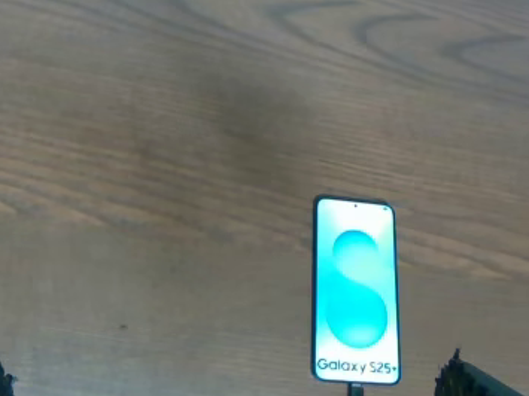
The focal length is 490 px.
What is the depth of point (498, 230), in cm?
46.6
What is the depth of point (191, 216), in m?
0.416
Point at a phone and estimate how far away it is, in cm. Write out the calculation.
Location: (358, 356)
Edges: (356, 200), (356, 381)
Size in the image = 381 − 200 = 181 px
Actual size ≈ 15.6 cm
Distance = focal length × actual size ÷ size in the image = 490 × 15.6 ÷ 181 = 42.2 cm
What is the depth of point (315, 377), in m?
0.393
